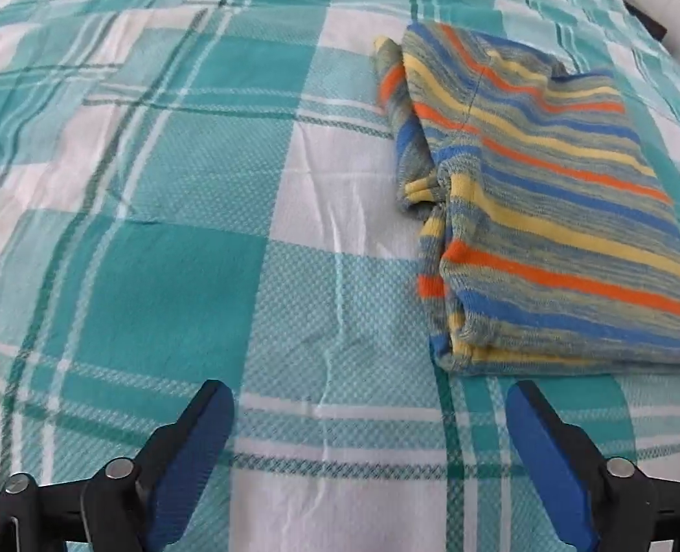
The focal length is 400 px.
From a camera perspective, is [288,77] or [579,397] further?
[288,77]

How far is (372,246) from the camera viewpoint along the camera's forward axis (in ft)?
0.579

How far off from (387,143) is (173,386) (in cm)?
15.9

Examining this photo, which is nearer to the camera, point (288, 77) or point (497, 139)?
point (497, 139)

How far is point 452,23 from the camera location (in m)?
0.308

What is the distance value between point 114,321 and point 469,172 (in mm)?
162

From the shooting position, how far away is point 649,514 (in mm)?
49

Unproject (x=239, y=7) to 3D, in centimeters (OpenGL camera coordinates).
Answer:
(-8.6, 21.8, -26.5)

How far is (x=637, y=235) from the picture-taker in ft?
0.605

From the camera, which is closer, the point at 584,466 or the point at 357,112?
the point at 584,466

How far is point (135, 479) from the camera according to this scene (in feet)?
0.223

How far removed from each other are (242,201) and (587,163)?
0.206 metres

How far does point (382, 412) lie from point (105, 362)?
0.106 m

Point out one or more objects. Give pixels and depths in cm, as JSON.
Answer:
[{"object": "folded striped garment", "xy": [542, 210], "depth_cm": 17.9}, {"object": "plaid bed", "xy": [179, 173], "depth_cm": 17.8}]

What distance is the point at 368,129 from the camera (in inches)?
8.20

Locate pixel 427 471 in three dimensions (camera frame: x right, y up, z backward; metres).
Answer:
(0.030, -0.069, -0.127)

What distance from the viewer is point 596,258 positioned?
0.569ft

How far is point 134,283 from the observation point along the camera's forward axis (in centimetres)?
15.0
